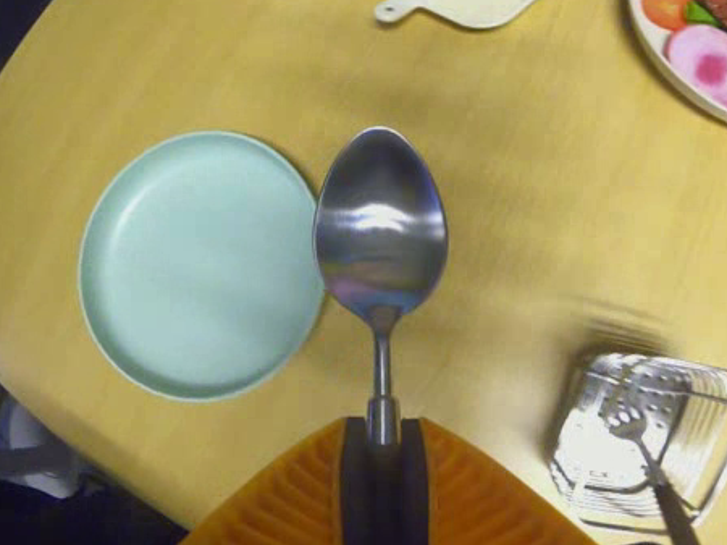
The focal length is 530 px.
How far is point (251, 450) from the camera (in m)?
0.322
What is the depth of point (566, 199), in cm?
33.7
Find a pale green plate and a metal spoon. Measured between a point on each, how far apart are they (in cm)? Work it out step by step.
Pale green plate: pixel (201, 285), depth ≈ 36.8 cm
Metal spoon: pixel (380, 225), depth ≈ 15.6 cm
Offset in the image plane ≈ 14.5 cm
Depth offset = 36.8 − 15.6 = 21.2 cm
Distance = √(offset in the image plane² + depth offset²) = √(14.5² + 21.2²) = 25.7 cm
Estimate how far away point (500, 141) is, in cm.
36.0
